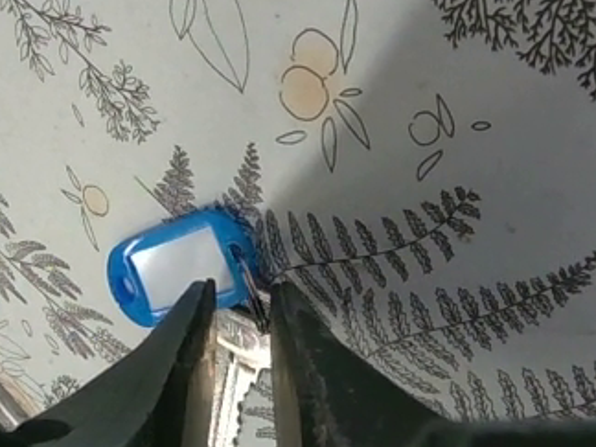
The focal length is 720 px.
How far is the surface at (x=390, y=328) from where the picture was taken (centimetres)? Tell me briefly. The surface at (x=390, y=328) appears at a camera distance of 14.6 centimetres.
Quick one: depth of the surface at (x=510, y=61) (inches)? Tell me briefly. From the lens, the surface at (x=510, y=61) is about 4.6 inches away.
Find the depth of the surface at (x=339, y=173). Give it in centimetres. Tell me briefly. Measured from the camera, the surface at (x=339, y=173) is 13.9 centimetres away.
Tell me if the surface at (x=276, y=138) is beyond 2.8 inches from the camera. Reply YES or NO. YES
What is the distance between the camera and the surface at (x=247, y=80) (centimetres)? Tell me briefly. The surface at (x=247, y=80) has a depth from the camera of 14.2 centimetres.
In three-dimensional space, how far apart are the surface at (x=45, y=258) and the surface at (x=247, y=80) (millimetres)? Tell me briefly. The distance from the surface at (x=45, y=258) to the surface at (x=247, y=80) is 87 millimetres.
